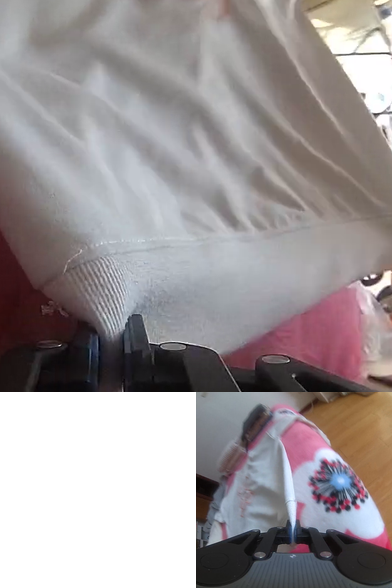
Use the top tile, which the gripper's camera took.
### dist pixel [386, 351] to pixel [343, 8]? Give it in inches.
Approximately 57.0 in

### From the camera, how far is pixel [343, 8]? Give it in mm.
Approximately 1958 mm

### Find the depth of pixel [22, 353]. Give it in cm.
Approximately 9.1 cm

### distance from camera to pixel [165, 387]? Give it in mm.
Approximately 94 mm

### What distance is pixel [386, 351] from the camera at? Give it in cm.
Approximately 146.2 cm

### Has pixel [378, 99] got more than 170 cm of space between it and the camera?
Yes

